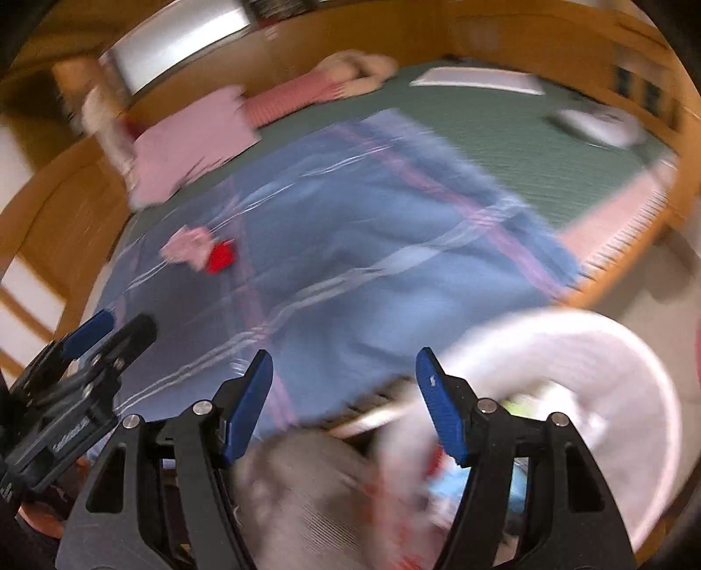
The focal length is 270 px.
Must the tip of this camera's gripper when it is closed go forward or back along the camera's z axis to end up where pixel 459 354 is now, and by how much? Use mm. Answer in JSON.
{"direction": "forward", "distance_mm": 71}

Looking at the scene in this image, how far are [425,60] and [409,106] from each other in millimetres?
986

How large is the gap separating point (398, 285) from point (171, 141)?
103.9 cm

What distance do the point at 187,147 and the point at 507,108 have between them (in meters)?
1.07

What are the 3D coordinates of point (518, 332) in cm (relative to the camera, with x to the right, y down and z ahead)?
(14.0, 3.9, 18.7)

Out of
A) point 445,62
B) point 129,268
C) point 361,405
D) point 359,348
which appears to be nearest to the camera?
point 361,405

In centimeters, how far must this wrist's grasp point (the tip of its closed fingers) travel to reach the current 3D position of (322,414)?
14.4

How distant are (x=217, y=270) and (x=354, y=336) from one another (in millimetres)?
245

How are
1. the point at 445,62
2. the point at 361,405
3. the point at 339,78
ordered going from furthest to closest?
the point at 445,62 → the point at 339,78 → the point at 361,405

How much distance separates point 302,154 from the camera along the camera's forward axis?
2.012 ft

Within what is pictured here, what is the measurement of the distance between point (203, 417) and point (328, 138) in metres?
0.71

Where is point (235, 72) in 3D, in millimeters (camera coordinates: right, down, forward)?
(-573, -1087, 977)

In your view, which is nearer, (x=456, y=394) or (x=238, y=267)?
(x=456, y=394)

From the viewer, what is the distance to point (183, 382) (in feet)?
1.01

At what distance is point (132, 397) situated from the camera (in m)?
0.31

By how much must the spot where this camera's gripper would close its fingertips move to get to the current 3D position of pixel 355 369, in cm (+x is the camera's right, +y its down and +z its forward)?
(0.7, 4.7, 12.5)

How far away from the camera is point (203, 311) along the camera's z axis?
37.7 centimetres

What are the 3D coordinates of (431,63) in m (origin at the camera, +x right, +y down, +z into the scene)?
(0.478, -1.247, 1.091)

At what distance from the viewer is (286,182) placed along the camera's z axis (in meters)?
0.54

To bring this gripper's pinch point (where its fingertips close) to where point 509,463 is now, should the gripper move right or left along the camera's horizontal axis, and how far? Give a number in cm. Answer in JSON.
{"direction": "right", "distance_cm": 3.9}

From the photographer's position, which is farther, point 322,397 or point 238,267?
point 238,267

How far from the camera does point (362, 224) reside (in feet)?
1.27

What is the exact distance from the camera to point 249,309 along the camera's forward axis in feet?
1.15

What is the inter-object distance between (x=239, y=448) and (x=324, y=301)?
10.09 inches

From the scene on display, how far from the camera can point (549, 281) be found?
0.25 m

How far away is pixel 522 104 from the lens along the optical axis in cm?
55.6

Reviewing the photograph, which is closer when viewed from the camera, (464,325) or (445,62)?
(464,325)
